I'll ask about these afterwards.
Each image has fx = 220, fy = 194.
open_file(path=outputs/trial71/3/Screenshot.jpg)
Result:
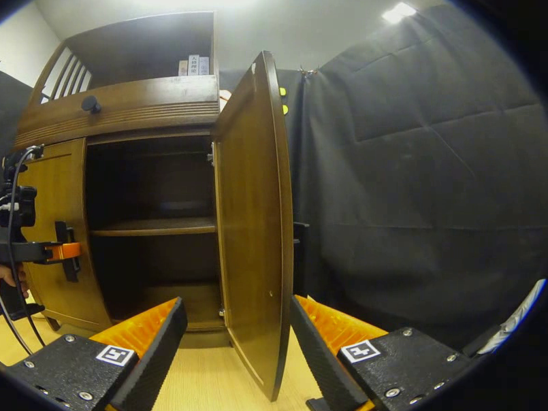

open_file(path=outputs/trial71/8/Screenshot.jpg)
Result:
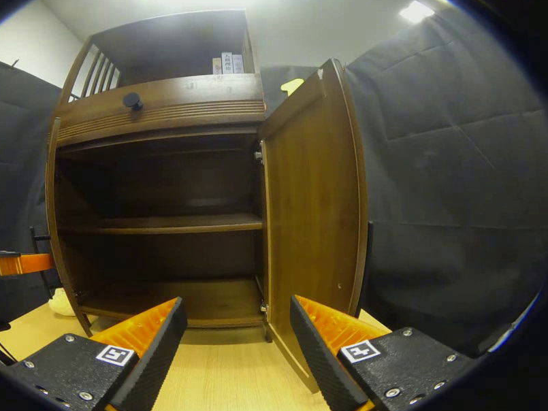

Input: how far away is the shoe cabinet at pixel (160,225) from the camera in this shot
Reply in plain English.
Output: 420mm or so.
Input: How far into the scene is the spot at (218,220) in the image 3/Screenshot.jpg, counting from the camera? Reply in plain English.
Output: The depth is 410mm.
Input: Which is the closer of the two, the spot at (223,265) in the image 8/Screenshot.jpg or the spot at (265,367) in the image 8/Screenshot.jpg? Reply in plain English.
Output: The spot at (265,367) in the image 8/Screenshot.jpg is closest.
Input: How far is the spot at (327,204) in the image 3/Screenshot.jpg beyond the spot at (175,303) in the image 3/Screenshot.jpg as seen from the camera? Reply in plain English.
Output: Around 886mm deeper.
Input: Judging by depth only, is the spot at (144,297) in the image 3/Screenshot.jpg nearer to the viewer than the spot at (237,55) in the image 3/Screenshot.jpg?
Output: Yes.
